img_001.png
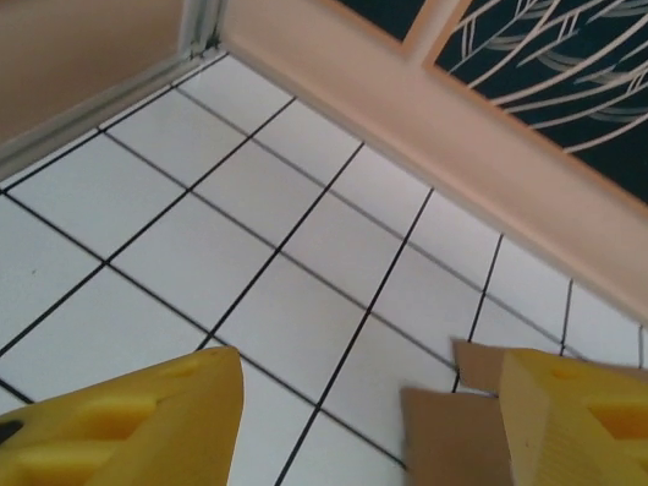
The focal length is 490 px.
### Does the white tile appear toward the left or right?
left

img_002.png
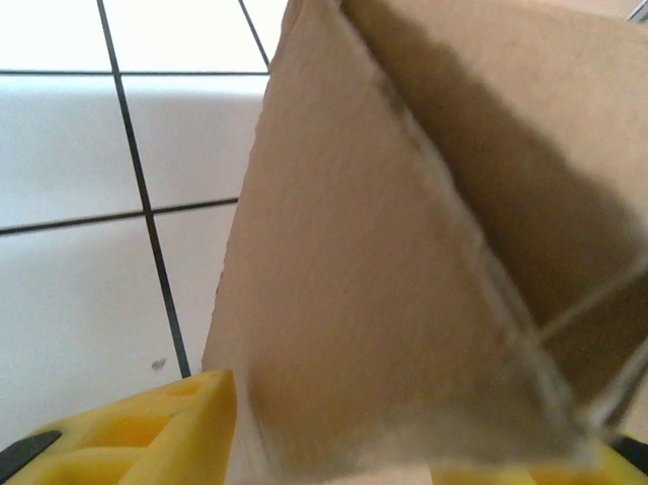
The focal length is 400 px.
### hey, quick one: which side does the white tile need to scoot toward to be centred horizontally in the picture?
right

